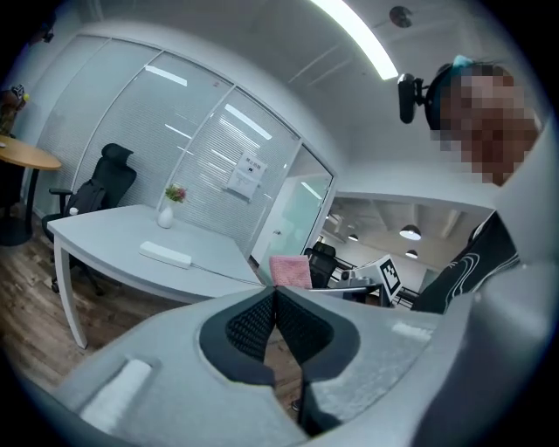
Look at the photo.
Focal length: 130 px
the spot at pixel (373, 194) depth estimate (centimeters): 182.9
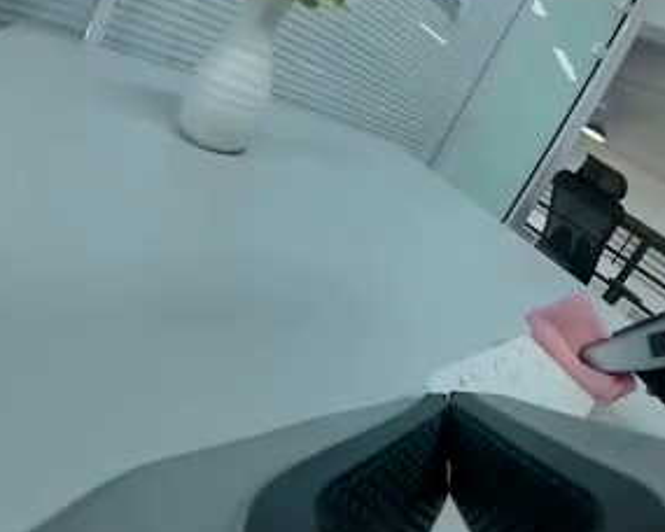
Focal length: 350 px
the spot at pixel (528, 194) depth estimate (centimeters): 189.3
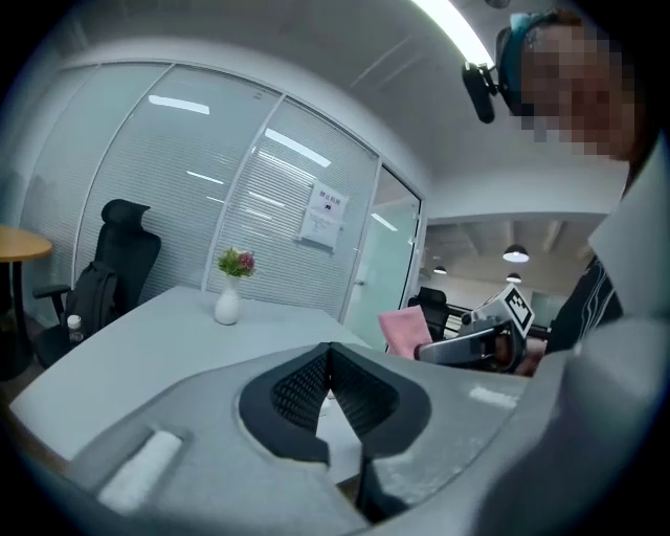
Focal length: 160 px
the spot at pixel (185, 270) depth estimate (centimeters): 82.0
